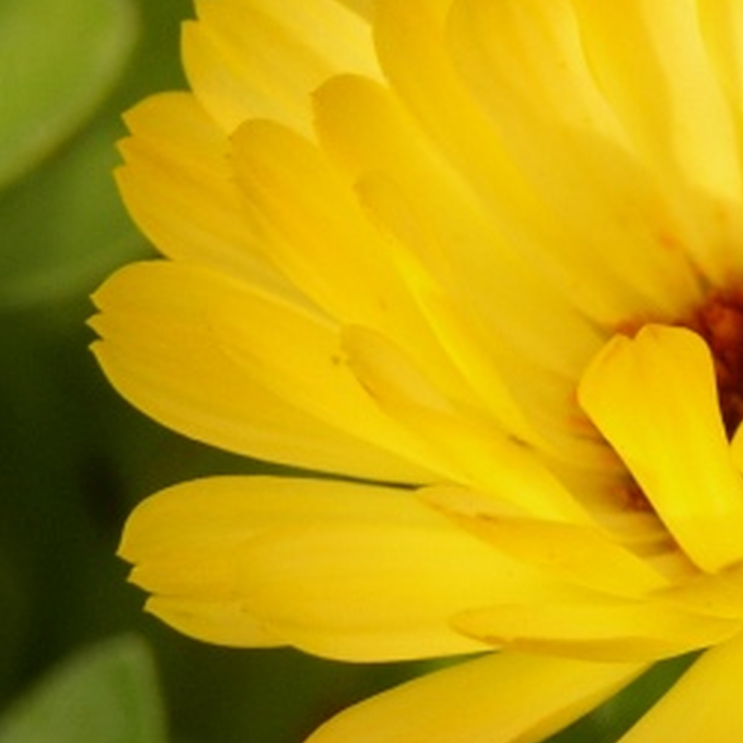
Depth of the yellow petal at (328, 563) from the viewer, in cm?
Around 17.2cm.
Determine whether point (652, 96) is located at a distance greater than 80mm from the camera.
Yes.
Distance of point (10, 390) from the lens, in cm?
Around 25.0cm.
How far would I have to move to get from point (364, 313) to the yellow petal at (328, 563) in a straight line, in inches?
Around 0.5in.
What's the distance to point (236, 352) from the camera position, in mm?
Around 175mm.
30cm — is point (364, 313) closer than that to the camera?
Yes.
